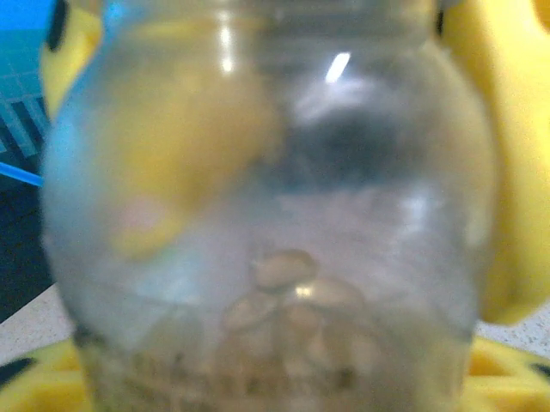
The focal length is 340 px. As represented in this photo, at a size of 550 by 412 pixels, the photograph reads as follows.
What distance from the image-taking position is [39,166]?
0.571 meters

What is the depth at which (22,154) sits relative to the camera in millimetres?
549

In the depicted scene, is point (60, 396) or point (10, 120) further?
point (10, 120)

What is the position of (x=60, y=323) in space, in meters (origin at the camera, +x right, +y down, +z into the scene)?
(-0.303, 0.167, 0.468)

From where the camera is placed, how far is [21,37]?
21.95 inches

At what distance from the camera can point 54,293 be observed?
0.548 meters

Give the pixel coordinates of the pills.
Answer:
(286, 269)

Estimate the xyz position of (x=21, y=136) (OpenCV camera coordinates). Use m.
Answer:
(-0.421, -0.114, 0.550)

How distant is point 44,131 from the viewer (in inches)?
22.92

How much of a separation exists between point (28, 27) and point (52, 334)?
0.510 m

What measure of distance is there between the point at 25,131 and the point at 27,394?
0.647m

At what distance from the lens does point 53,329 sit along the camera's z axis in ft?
1.501

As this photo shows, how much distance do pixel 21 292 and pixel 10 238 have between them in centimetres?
8.9

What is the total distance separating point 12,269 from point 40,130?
0.783 ft

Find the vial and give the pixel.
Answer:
(267, 223)

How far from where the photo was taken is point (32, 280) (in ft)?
1.795

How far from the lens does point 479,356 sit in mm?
65
